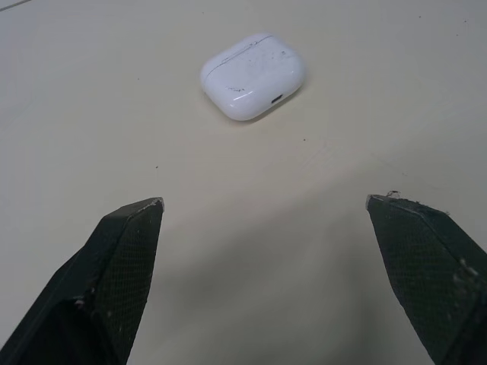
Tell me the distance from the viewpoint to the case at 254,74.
The camera is 0.147 metres from the case at 254,74.

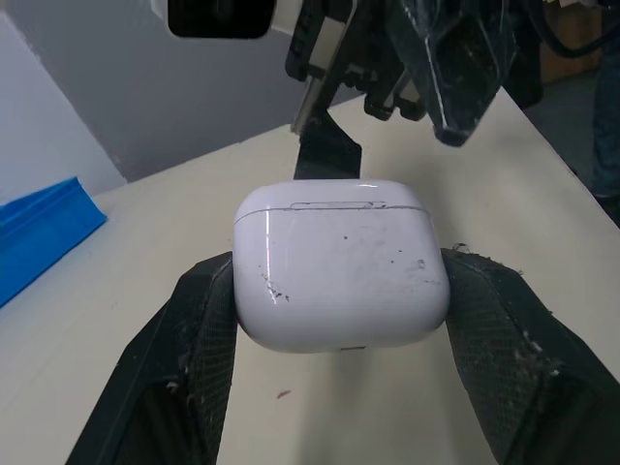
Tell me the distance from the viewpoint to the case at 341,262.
The camera is 0.084 metres from the case at 341,262.

